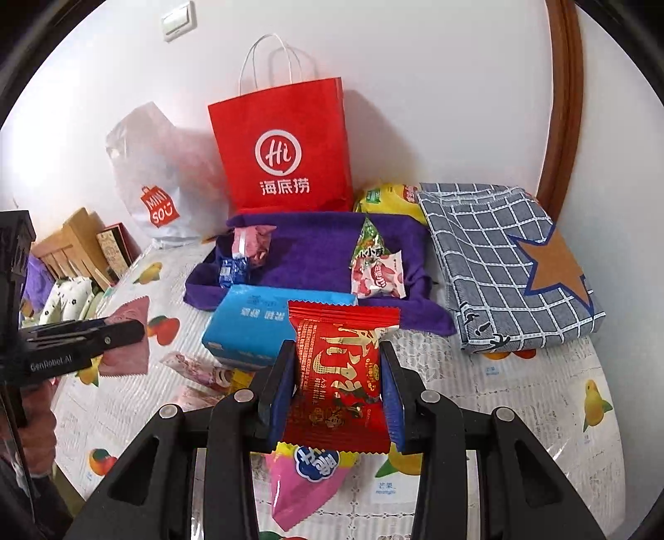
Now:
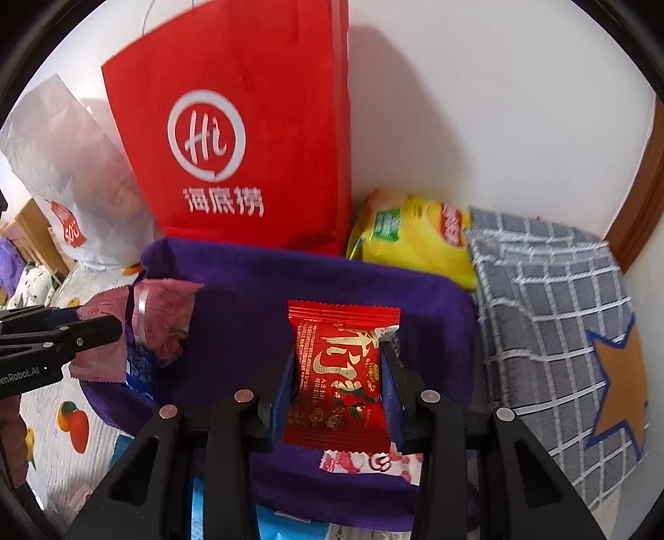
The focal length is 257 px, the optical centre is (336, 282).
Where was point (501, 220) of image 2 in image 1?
[439, 187]
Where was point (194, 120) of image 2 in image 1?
[272, 144]
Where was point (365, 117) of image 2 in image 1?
[356, 141]
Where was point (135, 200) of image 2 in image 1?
[217, 192]
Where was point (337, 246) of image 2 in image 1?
[347, 206]
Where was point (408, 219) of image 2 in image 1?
[385, 192]
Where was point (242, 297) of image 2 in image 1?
[296, 239]
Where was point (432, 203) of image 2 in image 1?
[398, 185]
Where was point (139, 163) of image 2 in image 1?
[230, 166]
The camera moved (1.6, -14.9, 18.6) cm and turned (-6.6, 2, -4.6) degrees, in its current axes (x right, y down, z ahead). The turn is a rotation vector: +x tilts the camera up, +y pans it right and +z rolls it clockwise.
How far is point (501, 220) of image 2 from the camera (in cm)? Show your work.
Same point in image 1: (439, 187)
Lens distortion: too large to triangulate
Depth by eye ≈ 23.5 cm
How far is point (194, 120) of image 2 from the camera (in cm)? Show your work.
Same point in image 1: (272, 144)
Lens distortion: too large to triangulate
Depth by eye ≈ 15.1 cm
